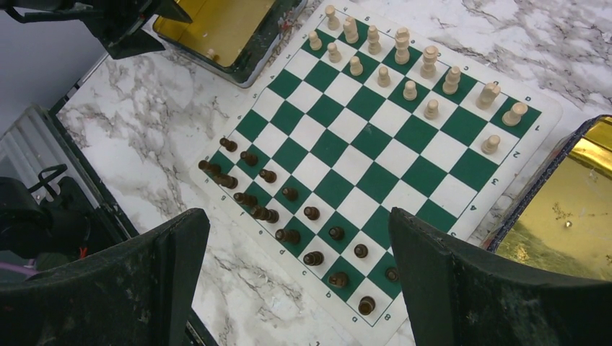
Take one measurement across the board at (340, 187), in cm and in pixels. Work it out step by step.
Real span ≈ 33.4 cm
Endpoints: (280, 265), (447, 49)
Span in the image = sqrt((447 - 280)^2 + (265 - 49)^2) = 273 px
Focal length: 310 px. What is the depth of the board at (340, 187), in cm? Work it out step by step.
Depth = focal length * real span / span in the image = 310 * 33.4 / 273 = 37.9 cm
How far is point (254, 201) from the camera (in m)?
0.401
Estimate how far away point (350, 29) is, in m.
0.397
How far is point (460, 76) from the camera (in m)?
0.369
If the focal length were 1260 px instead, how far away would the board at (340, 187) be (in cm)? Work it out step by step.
Depth = focal length * real span / span in the image = 1260 * 33.4 / 273 = 154.2 cm
